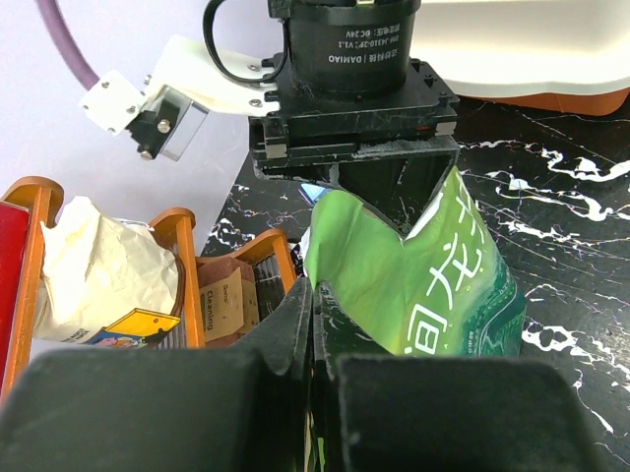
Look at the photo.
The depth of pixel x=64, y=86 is 45 centimetres.
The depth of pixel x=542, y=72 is 31 centimetres.
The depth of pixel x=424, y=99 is 17 centimetres.
